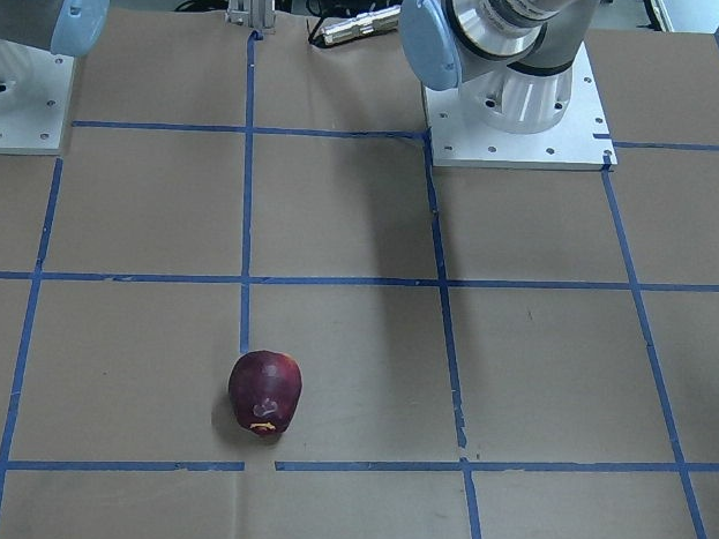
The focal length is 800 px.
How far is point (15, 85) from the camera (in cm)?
106.6
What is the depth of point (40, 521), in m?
0.81
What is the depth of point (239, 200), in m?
1.03
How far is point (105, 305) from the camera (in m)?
0.95
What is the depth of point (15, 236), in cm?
98.7
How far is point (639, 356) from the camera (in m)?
0.94
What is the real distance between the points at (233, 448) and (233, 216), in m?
0.32
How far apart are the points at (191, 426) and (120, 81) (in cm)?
54.6
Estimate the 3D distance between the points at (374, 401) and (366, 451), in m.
0.06
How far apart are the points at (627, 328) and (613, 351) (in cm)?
3.8
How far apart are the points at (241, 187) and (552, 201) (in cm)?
40.5
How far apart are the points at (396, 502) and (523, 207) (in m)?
0.44
